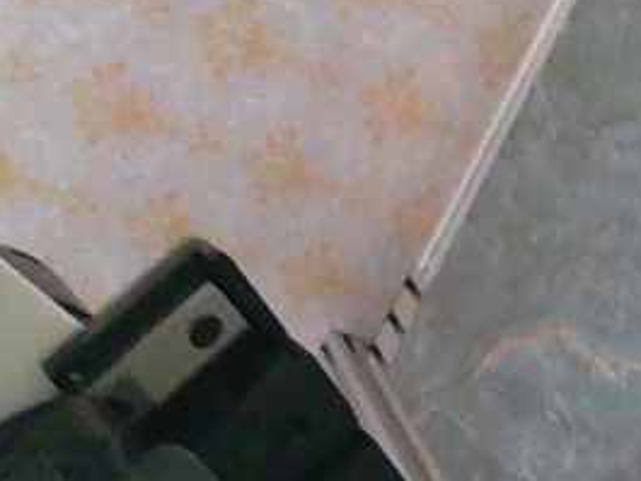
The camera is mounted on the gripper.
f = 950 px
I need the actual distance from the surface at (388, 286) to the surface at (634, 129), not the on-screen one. ~293 millimetres.
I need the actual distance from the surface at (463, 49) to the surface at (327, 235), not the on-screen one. ~166 millimetres.
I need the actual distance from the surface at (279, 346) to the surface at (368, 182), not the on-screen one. ~549 millimetres.
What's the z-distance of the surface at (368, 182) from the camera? ~709 millimetres.
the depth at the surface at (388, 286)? ~749 millimetres.
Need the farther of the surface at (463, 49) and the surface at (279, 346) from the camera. The surface at (463, 49).
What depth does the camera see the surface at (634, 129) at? ~495 millimetres.
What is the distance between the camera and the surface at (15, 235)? ~662 millimetres.
